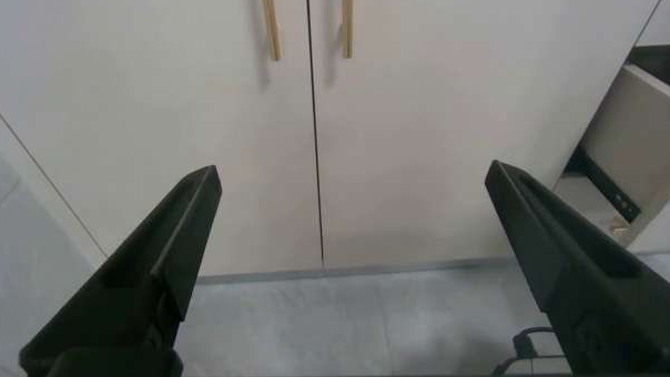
What's farther from the viewpoint: pixel 356,81 or pixel 332,289? Pixel 332,289
What's farther from the viewpoint: pixel 440,119 or pixel 435,288? Pixel 435,288
What is the distance between the camera and pixel 428,100? Roughly is fine. Don't use digits. Eighteen inches
What is the distance between pixel 662,217 and pixel 332,289, measured point to point? Roughly is fine. Don't use digits. Twenty-two inches
How far into the scene is pixel 52,160, counting from the camera? Roughly is fine. Don't use digits. Nineteen inches
Pixel 662,217 is how far from the camera? Roughly is fine. Don't use digits. Eighteen inches
What's the length of the vector from pixel 435,288 to pixel 356,81? Roughly is fine. Don't use digits. Twenty inches
